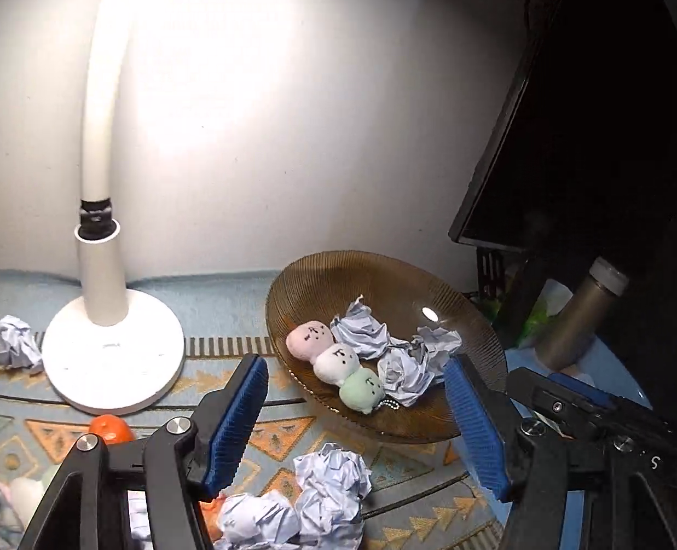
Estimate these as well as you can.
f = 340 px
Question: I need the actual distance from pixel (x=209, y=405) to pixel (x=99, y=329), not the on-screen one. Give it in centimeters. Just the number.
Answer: 28.1

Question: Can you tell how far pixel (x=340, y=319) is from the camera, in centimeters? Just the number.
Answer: 38.0

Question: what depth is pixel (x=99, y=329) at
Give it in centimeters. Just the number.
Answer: 27.7

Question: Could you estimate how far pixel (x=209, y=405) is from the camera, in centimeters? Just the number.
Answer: 8.7

